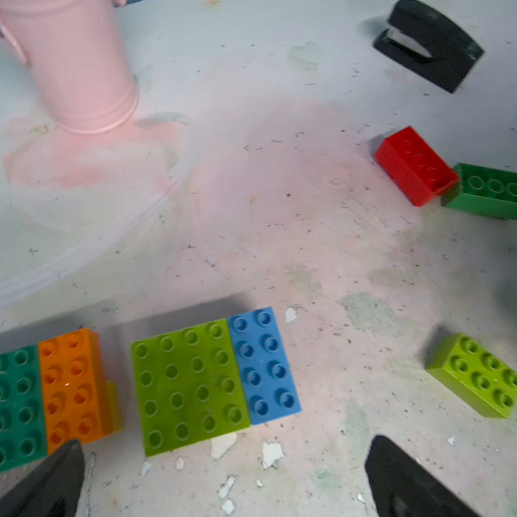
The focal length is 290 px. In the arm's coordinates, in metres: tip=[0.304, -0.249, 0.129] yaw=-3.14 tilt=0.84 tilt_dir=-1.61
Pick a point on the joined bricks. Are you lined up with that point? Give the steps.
Joined bricks: at (193, 380)
Going straight down, the gripper lands at: (220, 421)
Error right in the image: about -0.016 m
Error up in the image: about 0.022 m
Image right, in the arm's axes = (cos(yaw), sin(yaw)) = (cos(-3.14), sin(-3.14)) = (-1.000, -0.002)
Image up, in the arm's axes = (-sin(yaw), cos(yaw)) = (0.002, -1.000)
Move = error right * image right + error up * image up = -0.016 * (-1.000, -0.002) + 0.022 * (0.002, -1.000) = (0.016, -0.022) m
Goal = tip + move = (0.304, -0.249) + (0.016, -0.022) = (0.320, -0.271) m
Distance to move = sqrt(0.016^2 + (-0.022)^2) = 0.027 m
Lined up (within 0.02 m)? 0.027 >= 0.02, so no
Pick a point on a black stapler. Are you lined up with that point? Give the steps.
Black stapler: at (430, 43)
Going straight down, the gripper lands at: (220, 421)
Error right in the image: about 0.208 m
Error up in the image: about 0.318 m
Image right, in the arm's axes = (cos(yaw), sin(yaw)) = (cos(-3.14), sin(-3.14)) = (-1.000, -0.002)
Image up, in the arm's axes = (-sin(yaw), cos(yaw)) = (0.002, -1.000)
Move = error right * image right + error up * image up = 0.208 * (-1.000, -0.002) + 0.318 * (0.002, -1.000) = (-0.207, -0.318) m
Goal = tip + move = (0.304, -0.249) + (-0.207, -0.318) = (0.097, -0.567) m
Distance to move = sqrt((-0.207)^2 + (-0.318)^2) = 0.379 m
Lined up (within 0.02 m)? 0.379 >= 0.02, so no
